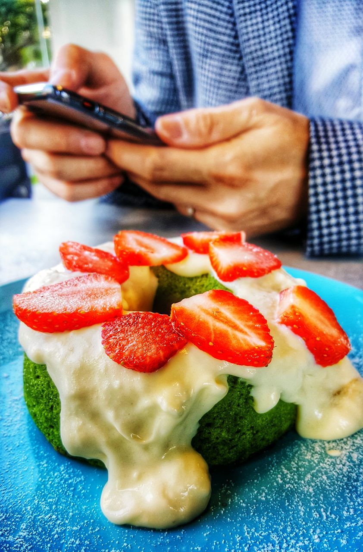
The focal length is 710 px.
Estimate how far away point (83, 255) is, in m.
0.26
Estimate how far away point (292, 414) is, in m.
0.25
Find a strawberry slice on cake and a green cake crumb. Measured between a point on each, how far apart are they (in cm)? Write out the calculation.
Strawberry slice on cake: at (70, 304), depth: about 23.8 cm
Green cake crumb: at (215, 425), depth: about 23.6 cm
Gap across the image: about 6.3 cm
Depth gap = 23.8 - 23.6 = 0.2 cm
Total distance = sqrt(gap across the image^2 + depth gap^2) = sqrt(6.3^2 + 0.2^2) = 6.3 cm
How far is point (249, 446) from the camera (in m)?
0.24
